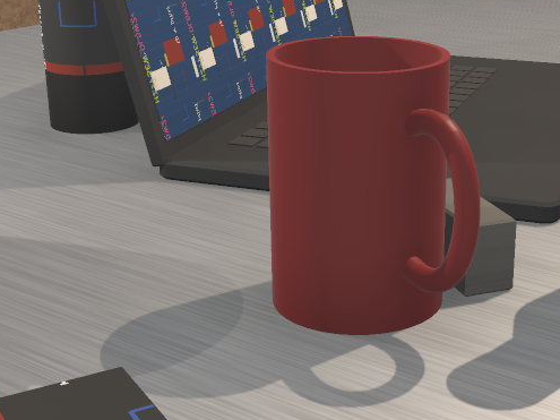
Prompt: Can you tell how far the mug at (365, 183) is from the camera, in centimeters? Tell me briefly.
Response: 42.1 cm or so.

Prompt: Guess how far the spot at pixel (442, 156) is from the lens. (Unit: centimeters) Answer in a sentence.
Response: The depth is 43.9 cm.

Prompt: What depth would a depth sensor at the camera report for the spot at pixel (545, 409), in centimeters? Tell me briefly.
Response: About 38.3 cm from the camera.

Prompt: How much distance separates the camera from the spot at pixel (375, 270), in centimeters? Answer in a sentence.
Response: The camera is 43.4 cm from the spot at pixel (375, 270).

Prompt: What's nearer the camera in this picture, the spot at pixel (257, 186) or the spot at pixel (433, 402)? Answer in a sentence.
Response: The spot at pixel (433, 402) is in front.

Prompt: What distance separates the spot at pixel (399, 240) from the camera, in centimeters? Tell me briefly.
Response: 43.2 cm, roughly.

